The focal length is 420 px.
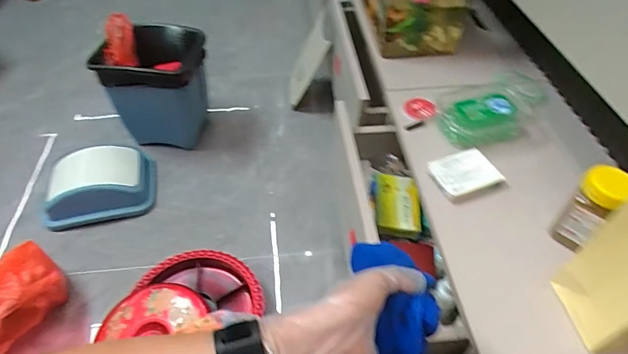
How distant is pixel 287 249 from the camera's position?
1.024 m

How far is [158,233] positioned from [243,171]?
29.6 centimetres

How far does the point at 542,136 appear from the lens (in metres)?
0.746

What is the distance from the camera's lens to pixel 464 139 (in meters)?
0.754

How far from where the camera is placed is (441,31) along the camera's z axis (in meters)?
0.992

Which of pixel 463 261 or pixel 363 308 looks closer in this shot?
pixel 363 308

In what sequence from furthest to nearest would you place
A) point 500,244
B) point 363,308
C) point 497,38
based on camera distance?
point 497,38, point 500,244, point 363,308

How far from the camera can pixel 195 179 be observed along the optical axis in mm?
1187

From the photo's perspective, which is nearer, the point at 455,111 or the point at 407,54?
the point at 455,111

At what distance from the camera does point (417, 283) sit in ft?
1.272

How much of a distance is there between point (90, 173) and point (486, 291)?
955 mm

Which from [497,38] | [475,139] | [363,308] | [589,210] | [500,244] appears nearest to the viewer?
[363,308]

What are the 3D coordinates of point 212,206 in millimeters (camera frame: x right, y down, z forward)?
(-275, 80, 1117)

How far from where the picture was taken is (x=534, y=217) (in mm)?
655

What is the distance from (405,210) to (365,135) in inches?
8.16

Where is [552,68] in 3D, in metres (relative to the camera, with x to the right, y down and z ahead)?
(0.489, -0.221, 0.866)

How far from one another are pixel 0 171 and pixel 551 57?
157.8 centimetres

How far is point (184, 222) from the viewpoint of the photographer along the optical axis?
1084 mm

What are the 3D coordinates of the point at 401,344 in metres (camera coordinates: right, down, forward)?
(0.076, 0.146, 0.363)

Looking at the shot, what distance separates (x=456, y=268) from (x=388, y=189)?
0.683ft

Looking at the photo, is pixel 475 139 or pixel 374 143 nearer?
pixel 475 139

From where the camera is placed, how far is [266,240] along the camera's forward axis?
103.7cm

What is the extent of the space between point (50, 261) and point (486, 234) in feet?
2.924
